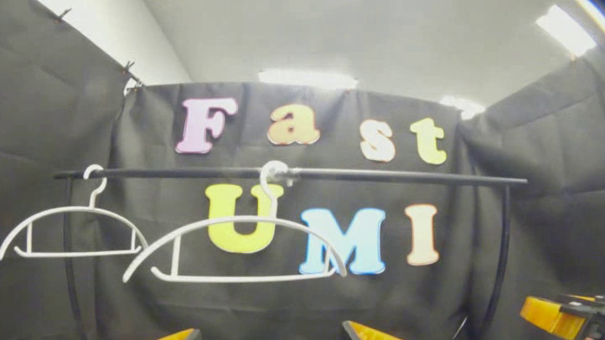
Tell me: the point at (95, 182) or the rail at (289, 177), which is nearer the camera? the rail at (289, 177)
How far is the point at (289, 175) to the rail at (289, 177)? 3 millimetres
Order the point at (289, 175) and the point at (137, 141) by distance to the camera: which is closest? the point at (289, 175)
